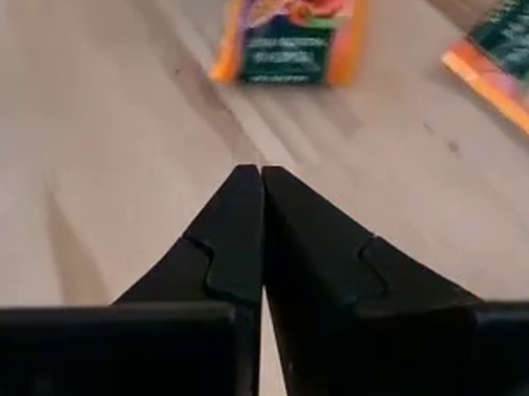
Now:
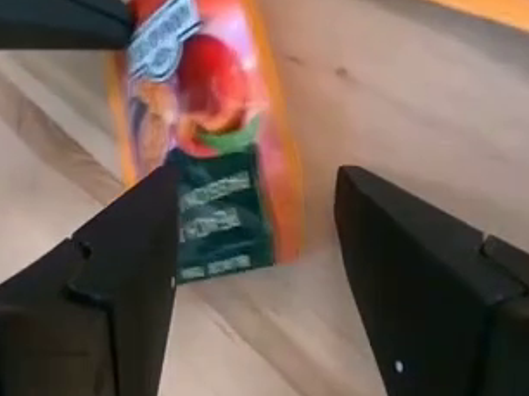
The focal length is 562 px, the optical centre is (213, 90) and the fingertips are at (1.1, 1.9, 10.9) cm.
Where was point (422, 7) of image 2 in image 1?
[519, 135]
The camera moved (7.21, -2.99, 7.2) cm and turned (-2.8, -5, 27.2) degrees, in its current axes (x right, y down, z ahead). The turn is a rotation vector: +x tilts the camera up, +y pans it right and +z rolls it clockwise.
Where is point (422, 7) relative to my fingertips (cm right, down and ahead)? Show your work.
Match in image 1: (519, 135)
Lens distortion: small
With the camera's turn undone = (519, 135) rotated by (2.8, 5, -27.2) degrees = (565, -55)
Parallax in x = 565 - 422 = 143 px
Pixels from centre = 565 - 213 = 352 px
Depth = (focal length * move right - pixels from centre * move ahead) / parallax = (562 * 7.21 - 352 * 7.2) / 143 = (4052.02 - 2534.4) / 143 = 1517.62 / 143 = 10.6 cm
Right of the camera = (x - centre x) * depth / focal length = (422 - 213) * 10.6 / 562 = 3.9 cm
Down from the camera = (y - centre y) * depth / focal length = (7 - 90) * 10.6 / 562 = -1.6 cm
Offset = (right, down, depth) - fingertips = (3.9, -1.6, 10.6) - (1.1, 1.9, 10.9) = (2.8, -3.5, -0.3) cm
Would closing now pinch that exact spot? no
